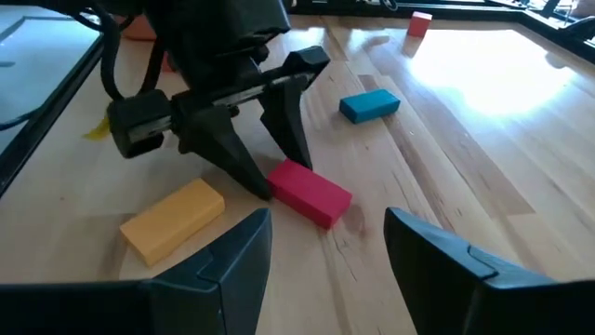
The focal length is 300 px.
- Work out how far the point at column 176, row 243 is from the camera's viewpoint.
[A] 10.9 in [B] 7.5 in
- B
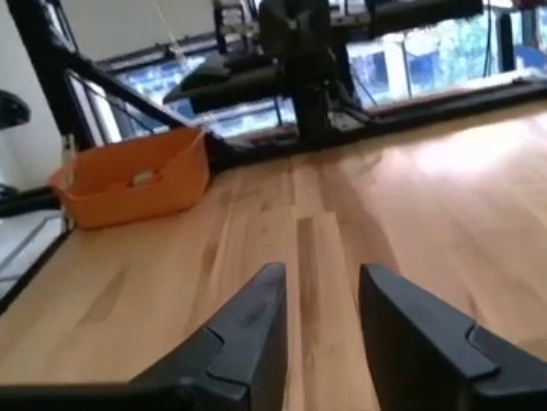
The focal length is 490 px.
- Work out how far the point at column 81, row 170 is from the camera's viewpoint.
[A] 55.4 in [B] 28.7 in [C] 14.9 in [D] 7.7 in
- B
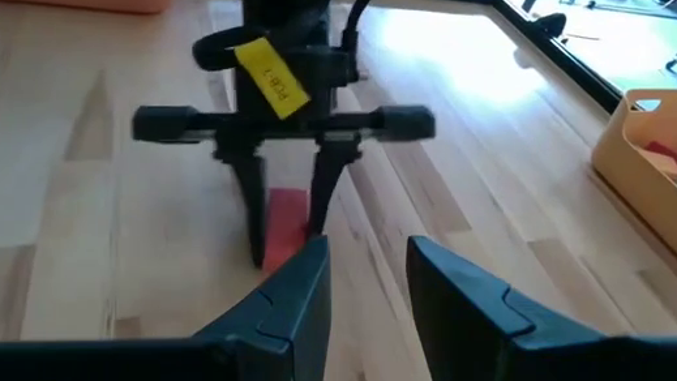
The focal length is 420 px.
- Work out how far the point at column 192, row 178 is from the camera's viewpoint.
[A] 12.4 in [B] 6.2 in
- A
